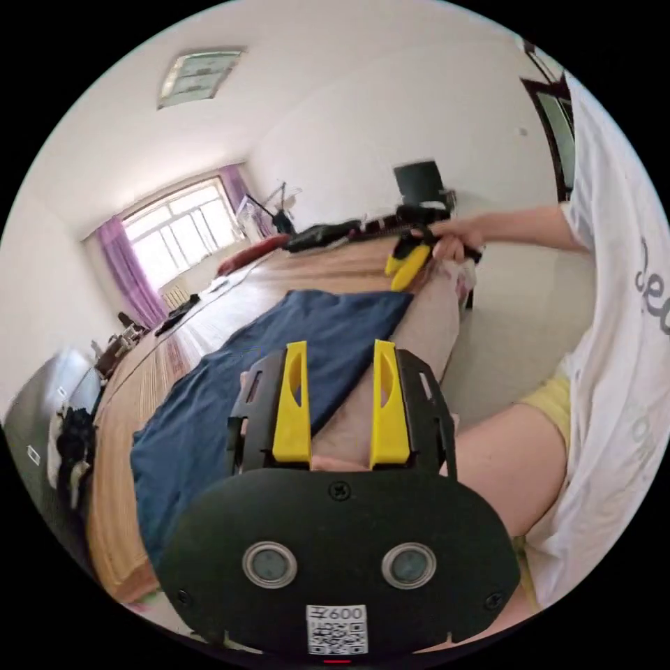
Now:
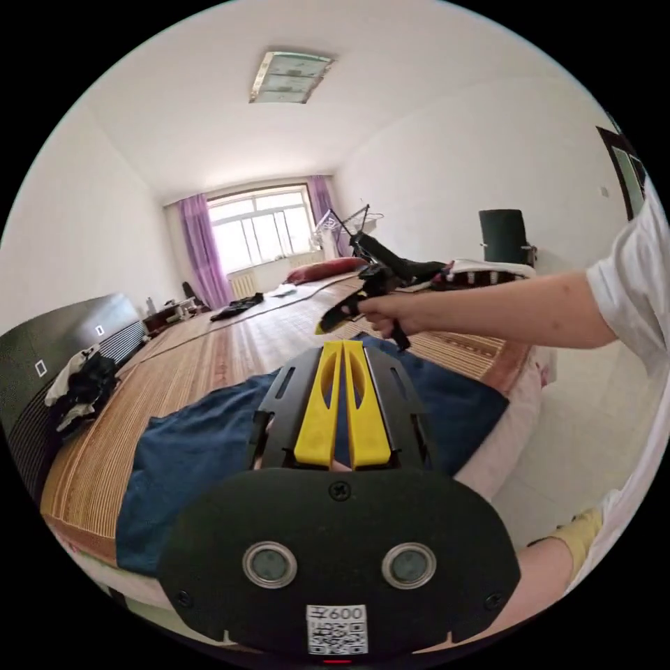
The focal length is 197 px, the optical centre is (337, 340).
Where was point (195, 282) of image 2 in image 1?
[129, 308]
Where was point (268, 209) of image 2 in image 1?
[184, 210]
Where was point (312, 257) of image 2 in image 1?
[237, 246]
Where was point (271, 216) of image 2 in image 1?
[189, 216]
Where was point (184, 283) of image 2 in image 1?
[119, 313]
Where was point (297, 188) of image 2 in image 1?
[210, 182]
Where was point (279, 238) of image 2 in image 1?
[201, 237]
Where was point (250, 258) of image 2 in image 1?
[177, 266]
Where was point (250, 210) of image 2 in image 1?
[167, 217]
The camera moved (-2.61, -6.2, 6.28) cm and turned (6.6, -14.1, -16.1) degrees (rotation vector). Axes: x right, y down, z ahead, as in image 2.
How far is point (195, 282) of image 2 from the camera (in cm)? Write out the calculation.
Match in image 1: (129, 308)
Lens distortion: too large to triangulate
Depth by eye ≈ 359.9 cm
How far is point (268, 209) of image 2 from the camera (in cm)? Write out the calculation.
Match in image 1: (184, 210)
Lens distortion: too large to triangulate
Depth by eye ≈ 407.2 cm
